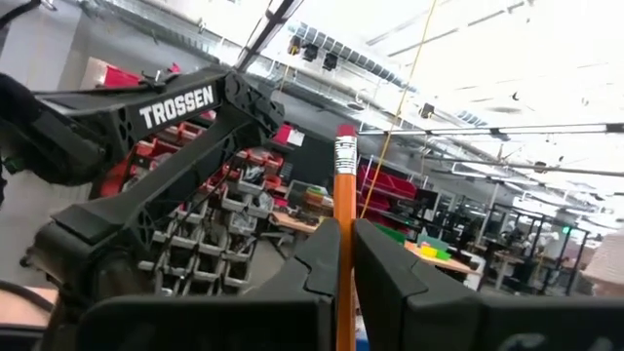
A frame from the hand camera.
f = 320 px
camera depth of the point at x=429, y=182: 507.6 cm.
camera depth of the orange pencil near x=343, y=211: 10.3 cm.
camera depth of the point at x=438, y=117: 481.6 cm.
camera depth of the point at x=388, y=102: 477.2 cm.
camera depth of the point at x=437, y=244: 279.0 cm.
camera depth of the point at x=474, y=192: 498.1 cm.
